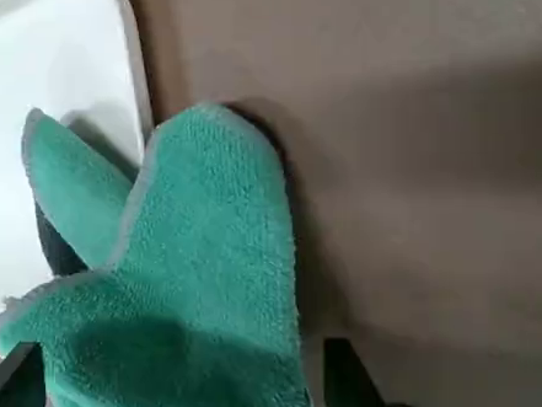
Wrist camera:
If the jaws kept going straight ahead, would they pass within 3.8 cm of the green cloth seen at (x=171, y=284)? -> Yes
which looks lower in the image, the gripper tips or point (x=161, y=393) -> Point (x=161, y=393)
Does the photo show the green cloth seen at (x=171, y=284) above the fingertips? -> Yes
